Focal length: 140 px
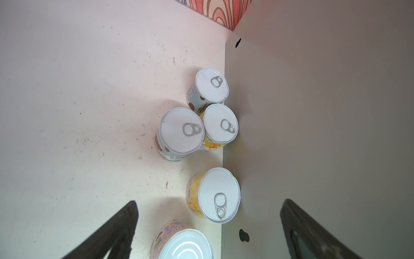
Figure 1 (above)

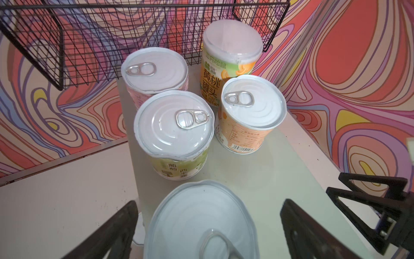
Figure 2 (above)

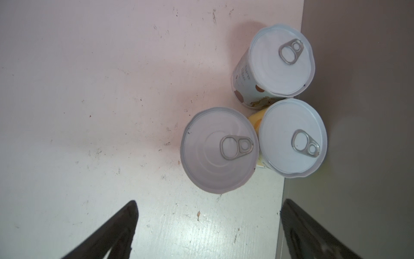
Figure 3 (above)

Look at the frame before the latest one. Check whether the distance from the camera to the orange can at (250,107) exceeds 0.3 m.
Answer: No.
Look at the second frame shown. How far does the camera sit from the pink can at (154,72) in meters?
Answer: It's 0.169 m away.
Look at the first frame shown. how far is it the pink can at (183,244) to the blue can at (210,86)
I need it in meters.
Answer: roughly 0.244 m
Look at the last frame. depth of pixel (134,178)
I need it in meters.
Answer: Looks like 0.178 m.
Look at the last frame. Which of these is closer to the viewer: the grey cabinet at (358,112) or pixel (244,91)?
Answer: That would be the grey cabinet at (358,112).
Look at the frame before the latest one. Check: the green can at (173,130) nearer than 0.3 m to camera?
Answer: Yes.
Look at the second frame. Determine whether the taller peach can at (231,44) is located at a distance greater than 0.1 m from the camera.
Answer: Yes.
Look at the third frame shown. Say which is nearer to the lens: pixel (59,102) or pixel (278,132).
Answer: Pixel (278,132) is closest.
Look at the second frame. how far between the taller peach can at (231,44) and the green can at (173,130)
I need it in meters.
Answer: Straight line: 0.114 m.
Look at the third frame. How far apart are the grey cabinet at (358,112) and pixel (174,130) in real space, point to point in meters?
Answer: That's roughly 0.190 m.
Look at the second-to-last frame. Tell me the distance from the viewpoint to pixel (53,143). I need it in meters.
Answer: Depth: 0.461 m.
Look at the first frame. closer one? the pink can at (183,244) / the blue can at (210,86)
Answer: The pink can is closer.
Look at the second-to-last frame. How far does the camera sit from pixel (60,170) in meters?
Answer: 0.479 m, roughly.
